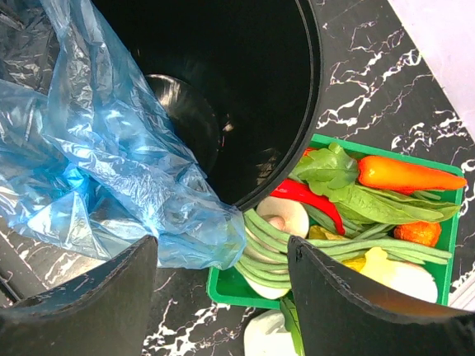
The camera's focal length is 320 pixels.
Query: Suppose a grasp at the current spot misses the carrot located at (381, 172). Seen from the camera, which side of the empty grasp is the carrot located at (381, 172) on, right or left?
Result: right
Query: Dragging the carrot located at (381, 172) to the left in the image: away from the centre or toward the centre?
Result: toward the centre
